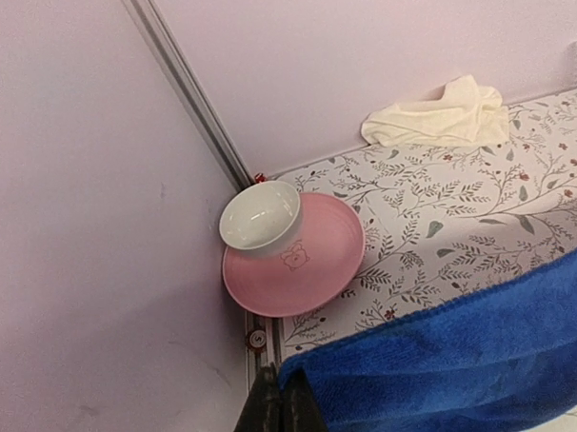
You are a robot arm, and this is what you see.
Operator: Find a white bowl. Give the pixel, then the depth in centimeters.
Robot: (259, 214), 46.9 cm
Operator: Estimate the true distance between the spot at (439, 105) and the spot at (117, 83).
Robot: ~46.0 cm
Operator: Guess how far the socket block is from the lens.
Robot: I don't see any socket block in this image.
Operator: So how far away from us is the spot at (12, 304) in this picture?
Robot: ~13.4 cm
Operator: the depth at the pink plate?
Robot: ~43.5 cm
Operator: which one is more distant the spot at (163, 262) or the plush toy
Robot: I can't spot any plush toy.
